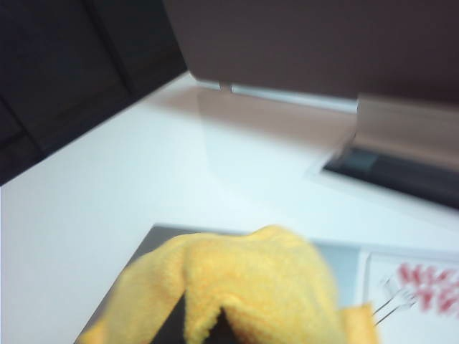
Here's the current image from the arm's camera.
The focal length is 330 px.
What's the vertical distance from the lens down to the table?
It's 27 cm up.
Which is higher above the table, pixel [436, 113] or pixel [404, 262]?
It's pixel [436, 113].
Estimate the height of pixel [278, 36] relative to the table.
It's 12 cm up.
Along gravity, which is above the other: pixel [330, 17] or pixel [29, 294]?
It's pixel [330, 17].
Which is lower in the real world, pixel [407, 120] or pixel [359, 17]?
It's pixel [407, 120].
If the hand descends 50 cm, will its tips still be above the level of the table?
No
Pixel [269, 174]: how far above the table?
Its height is 0 cm.
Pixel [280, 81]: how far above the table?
Its height is 4 cm.
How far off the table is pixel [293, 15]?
It's 15 cm up.
